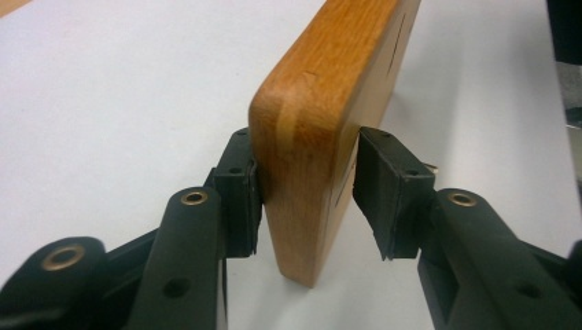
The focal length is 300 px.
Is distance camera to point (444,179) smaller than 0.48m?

yep

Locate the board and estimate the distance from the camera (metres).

(323,103), 0.072m

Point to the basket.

No basket in view, so I can't say.

